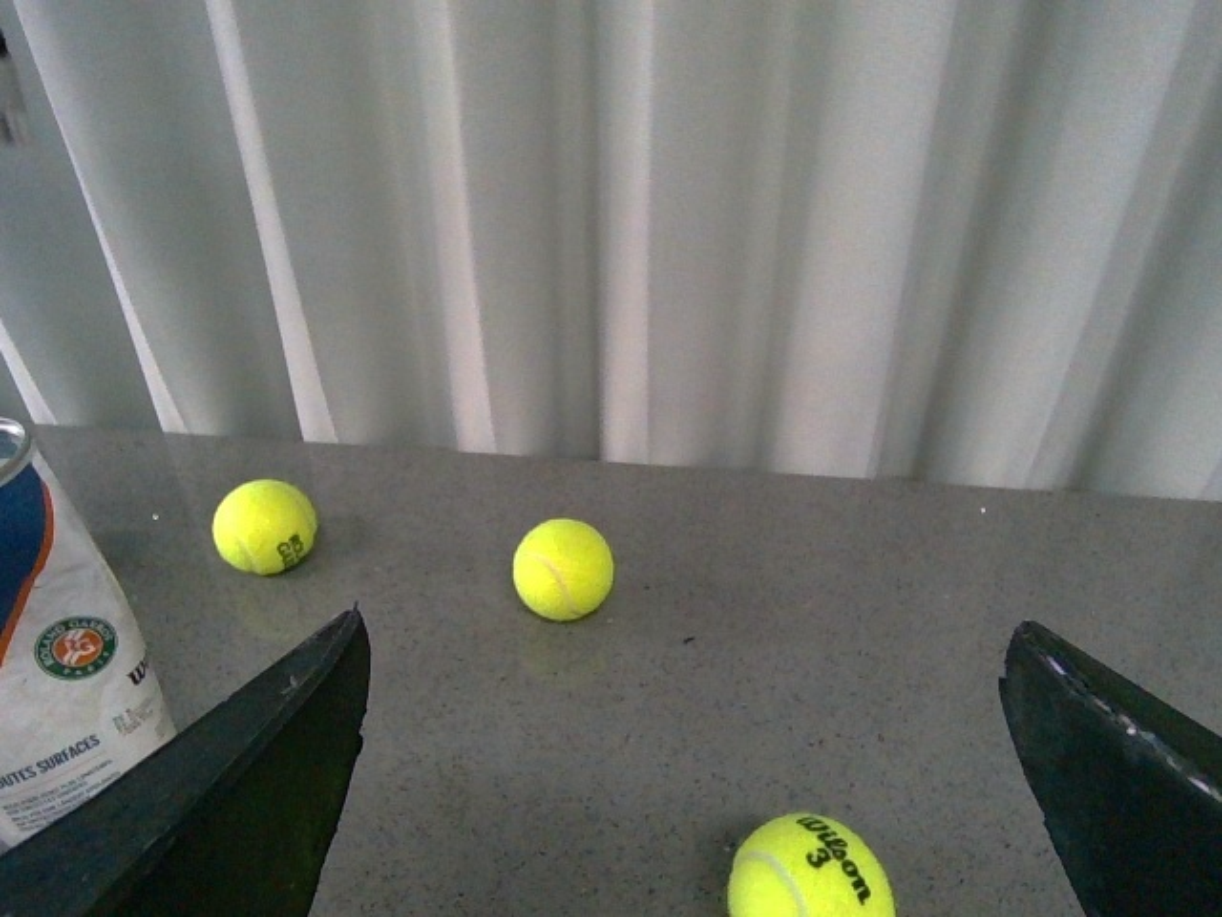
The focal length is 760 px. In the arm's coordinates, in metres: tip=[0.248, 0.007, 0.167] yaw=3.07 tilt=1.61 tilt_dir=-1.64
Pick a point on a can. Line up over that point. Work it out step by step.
Can: pixel (83, 705)
Going straight down, the gripper lands: below the image
Offset right in the image ≈ -0.225 m
Offset up in the image ≈ 0.142 m
Image right, in the arm's axes = (cos(yaw), sin(yaw)) = (cos(3.07), sin(3.07)) = (-0.997, 0.072)
Image up, in the arm's axes = (-sin(yaw), cos(yaw)) = (-0.072, -0.997)
Move = offset right × image right + offset up × image up = -0.225 × (-0.997, 0.072) + 0.142 × (-0.072, -0.997) = (0.214, -0.158) m
Target = tip + move = (0.248, 0.007) + (0.214, -0.158) = (0.462, -0.151) m
Length of the move = √(0.214² + (-0.158)²) = 0.266 m
Lined up before the move (within 0.02 m)? 0.266 ≥ 0.02, so no
